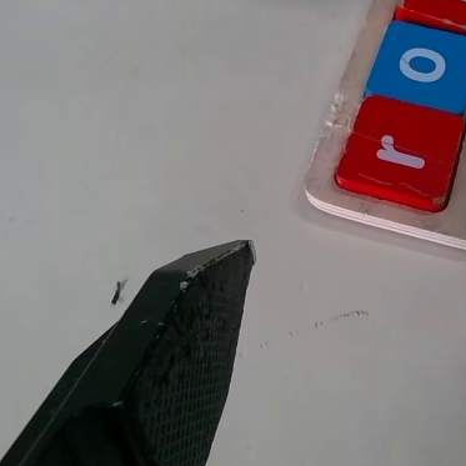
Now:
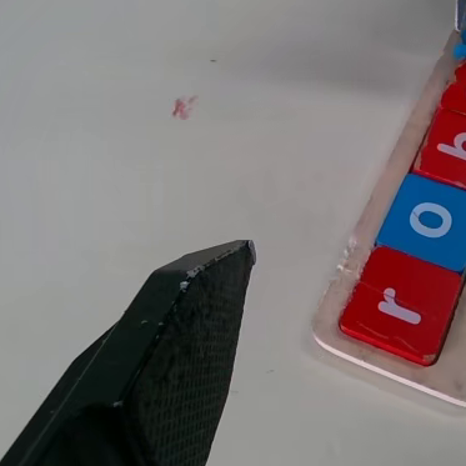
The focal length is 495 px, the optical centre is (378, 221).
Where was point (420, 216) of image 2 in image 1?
[410, 62]
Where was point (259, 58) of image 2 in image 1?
out of view
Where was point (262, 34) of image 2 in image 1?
out of view
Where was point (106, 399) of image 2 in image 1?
on the gripper
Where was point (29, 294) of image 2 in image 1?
out of view
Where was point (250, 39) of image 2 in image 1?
out of view
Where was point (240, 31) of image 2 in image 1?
out of view
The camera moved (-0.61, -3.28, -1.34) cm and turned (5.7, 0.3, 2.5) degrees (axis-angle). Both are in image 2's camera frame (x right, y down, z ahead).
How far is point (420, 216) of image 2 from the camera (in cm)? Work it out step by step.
Match in image 1: (410, 62)
Lens distortion: small
Corrected for the turn = (410, 62) rotated by (-5.7, -0.3, -2.5) degrees = (401, 114)
Disparity in y = 114 - 216 = -102 px
Pixels from centre = 114 - 221 = -107 px
Depth = (focal length * move down - pixels from centre * move ahead) / disparity = (495 * (-3.28) - (-107) * (-1.34)) / (-102) = (-1623.6 - 143.38) / (-102) = -1766.98 / (-102) = 17.3 cm
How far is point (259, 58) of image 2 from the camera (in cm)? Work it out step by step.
Match in image 1: out of view, so can't triangulate
Depth ~ 21.8 cm
